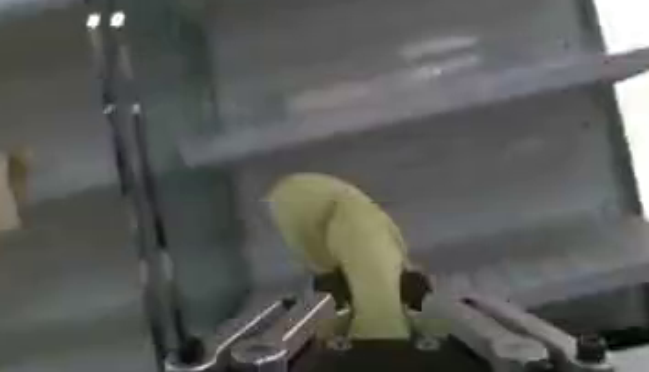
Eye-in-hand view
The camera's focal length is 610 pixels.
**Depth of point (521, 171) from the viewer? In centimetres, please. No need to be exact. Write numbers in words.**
one hundred thirty-nine centimetres

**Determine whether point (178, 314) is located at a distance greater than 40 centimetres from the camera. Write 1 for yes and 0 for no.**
1

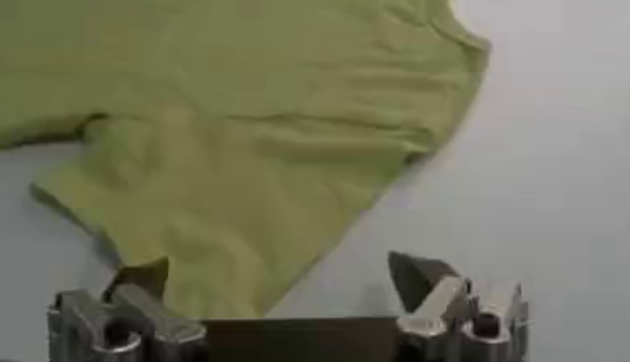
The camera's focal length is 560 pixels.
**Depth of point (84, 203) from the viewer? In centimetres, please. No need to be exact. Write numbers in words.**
twenty-seven centimetres

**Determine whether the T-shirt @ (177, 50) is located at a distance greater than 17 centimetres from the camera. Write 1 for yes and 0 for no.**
1

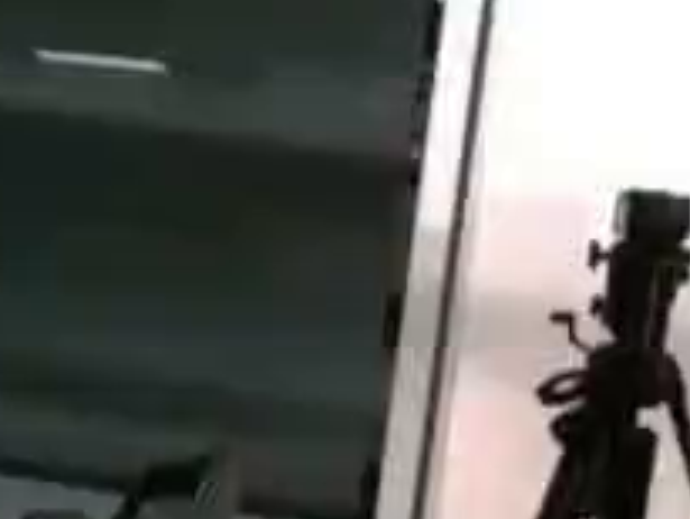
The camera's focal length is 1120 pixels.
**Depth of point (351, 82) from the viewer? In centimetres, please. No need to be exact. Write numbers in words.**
one hundred fifty-three centimetres

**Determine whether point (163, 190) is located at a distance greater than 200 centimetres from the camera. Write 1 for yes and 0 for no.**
0

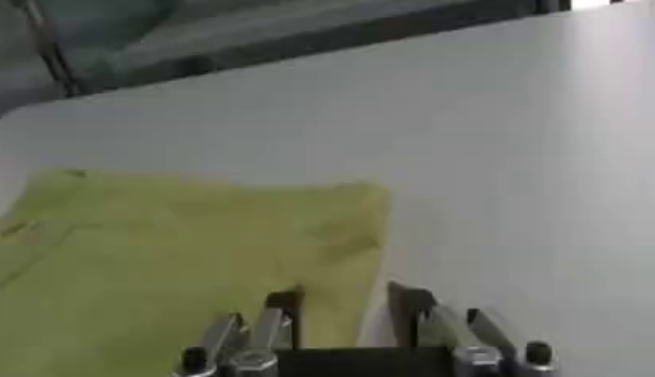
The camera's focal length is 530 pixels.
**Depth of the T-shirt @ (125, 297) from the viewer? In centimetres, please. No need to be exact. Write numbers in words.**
twenty-eight centimetres

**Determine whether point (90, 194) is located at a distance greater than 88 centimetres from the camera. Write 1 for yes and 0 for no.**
0

